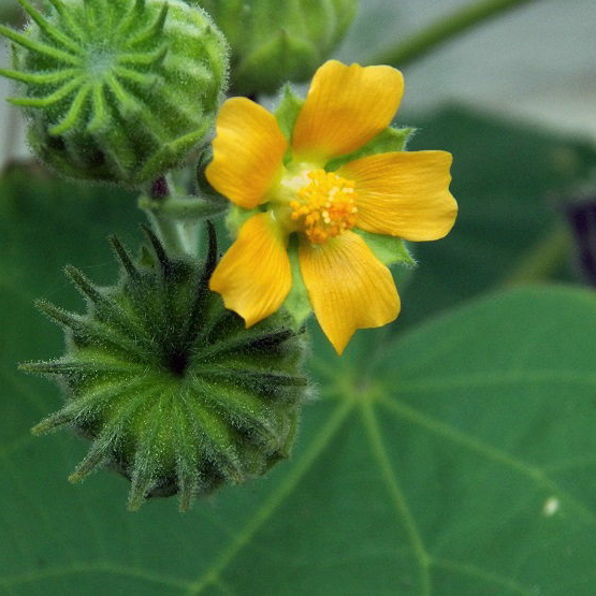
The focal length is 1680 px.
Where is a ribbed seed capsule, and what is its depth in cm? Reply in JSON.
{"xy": [174, 380], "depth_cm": 13.1}
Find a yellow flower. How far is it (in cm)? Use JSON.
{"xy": [324, 200], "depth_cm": 13.1}
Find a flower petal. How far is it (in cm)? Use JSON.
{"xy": [347, 287], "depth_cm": 12.8}
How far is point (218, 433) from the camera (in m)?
0.128
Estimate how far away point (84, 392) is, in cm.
12.8
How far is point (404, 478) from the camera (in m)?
0.160
